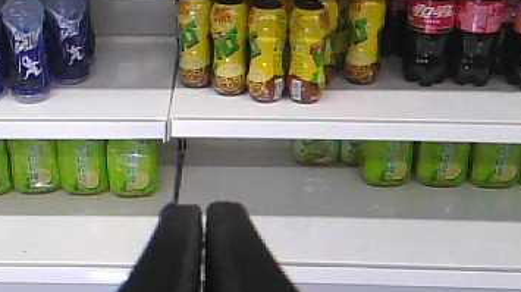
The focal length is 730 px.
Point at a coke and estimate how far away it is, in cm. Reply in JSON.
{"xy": [432, 6], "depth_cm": 123.9}
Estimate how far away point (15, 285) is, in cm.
130.2
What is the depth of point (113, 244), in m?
1.317
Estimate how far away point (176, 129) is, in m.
1.203
